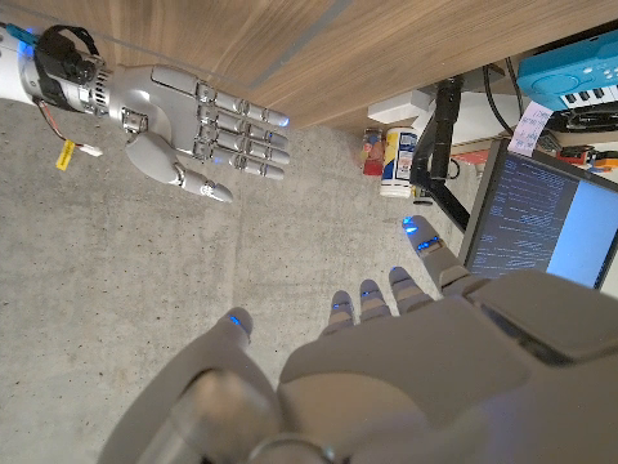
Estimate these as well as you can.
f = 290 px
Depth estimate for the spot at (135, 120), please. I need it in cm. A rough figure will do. 38 cm, roughly.
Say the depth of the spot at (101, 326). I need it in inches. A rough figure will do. 29 in, roughly.
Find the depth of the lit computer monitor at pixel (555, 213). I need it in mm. 632 mm or so.
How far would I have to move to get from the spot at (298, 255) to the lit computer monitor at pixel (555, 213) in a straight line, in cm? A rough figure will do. Around 74 cm.
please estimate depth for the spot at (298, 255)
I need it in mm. I'd estimate 1059 mm.
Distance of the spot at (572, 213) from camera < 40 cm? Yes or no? No.
